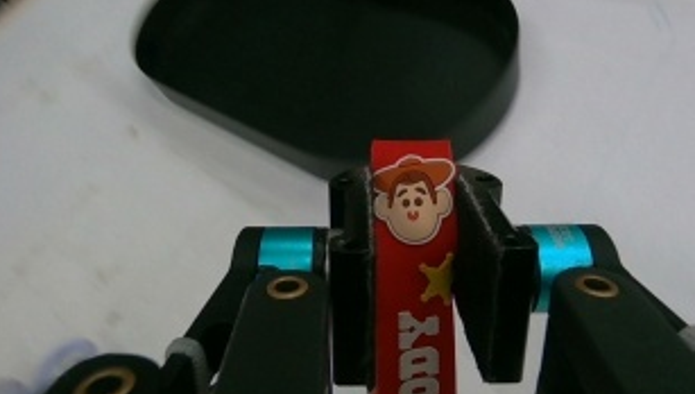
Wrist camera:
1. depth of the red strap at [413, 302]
0.094 meters
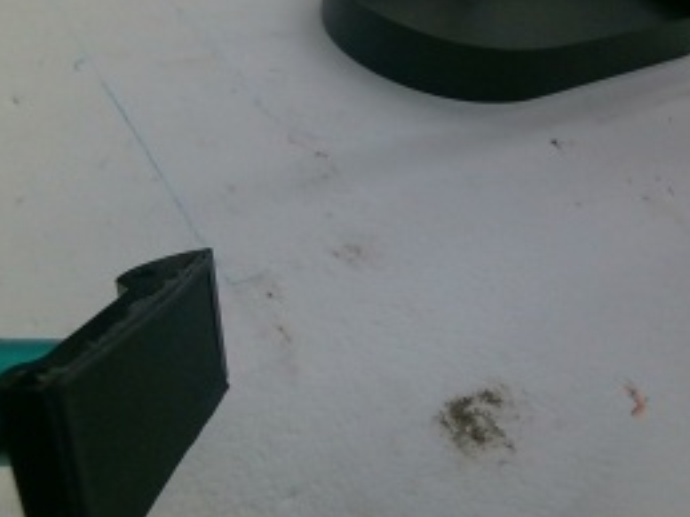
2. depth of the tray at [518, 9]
0.383 meters
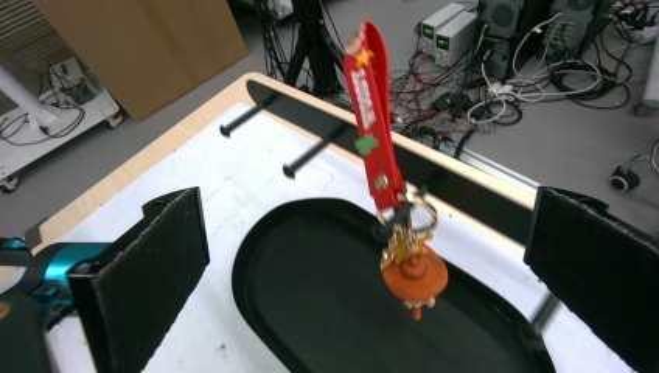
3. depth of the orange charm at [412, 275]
0.192 meters
